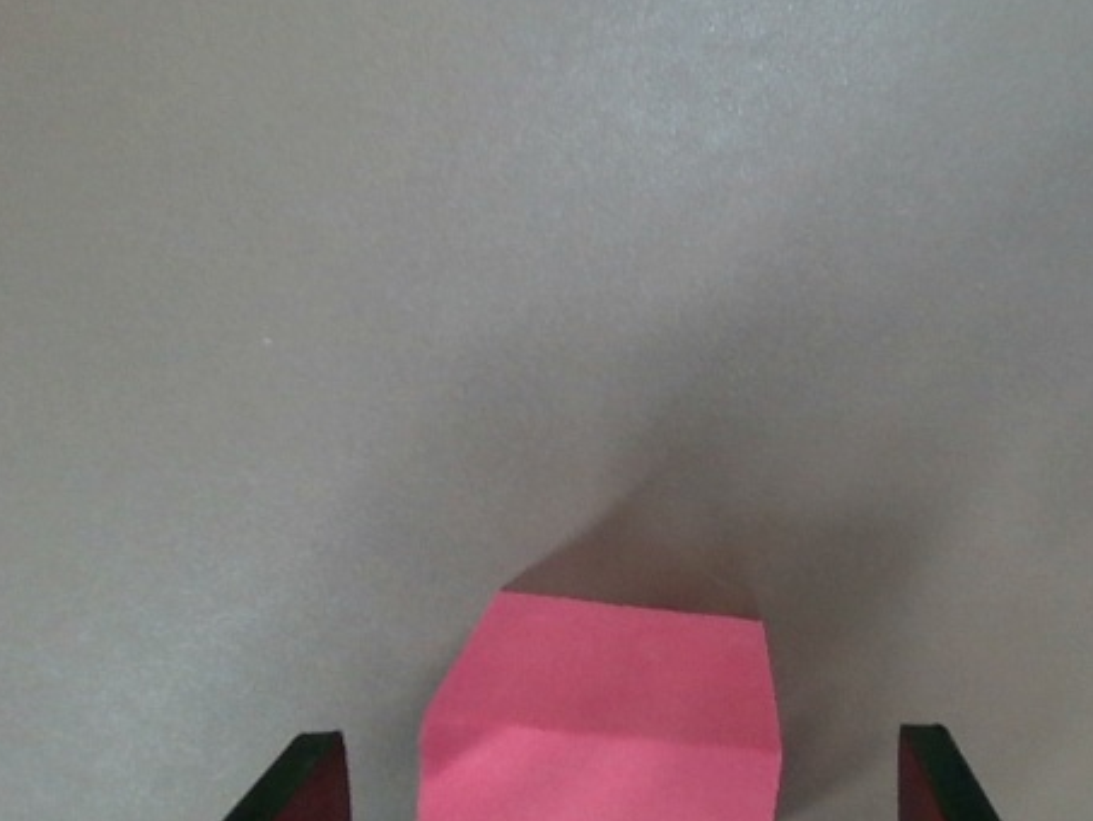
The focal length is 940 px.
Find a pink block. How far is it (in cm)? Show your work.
Location: (601, 749)
Endpoints: (422, 783), (774, 805)
Size in pixels = √((774 − 422)² + (805 − 783)²) = 353 px
True size ≈ 5.9 cm
Distance = focal length × true size ÷ size in pixels = 940 × 5.9 ÷ 353 = 15.7 cm
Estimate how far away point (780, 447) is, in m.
0.21
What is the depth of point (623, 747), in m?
0.16
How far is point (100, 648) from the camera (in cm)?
21.6
